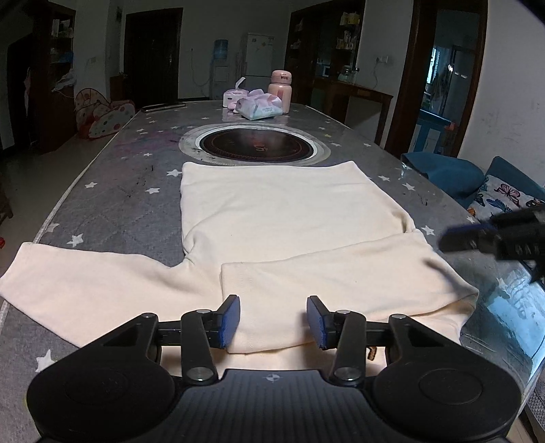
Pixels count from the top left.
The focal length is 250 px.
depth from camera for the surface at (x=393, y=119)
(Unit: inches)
84.2
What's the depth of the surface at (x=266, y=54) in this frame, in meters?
3.510
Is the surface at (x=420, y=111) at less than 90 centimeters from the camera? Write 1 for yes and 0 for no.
0
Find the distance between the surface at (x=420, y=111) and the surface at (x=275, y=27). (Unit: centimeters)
317.4
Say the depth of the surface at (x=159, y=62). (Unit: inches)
130.1
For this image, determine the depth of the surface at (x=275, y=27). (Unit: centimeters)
345.1
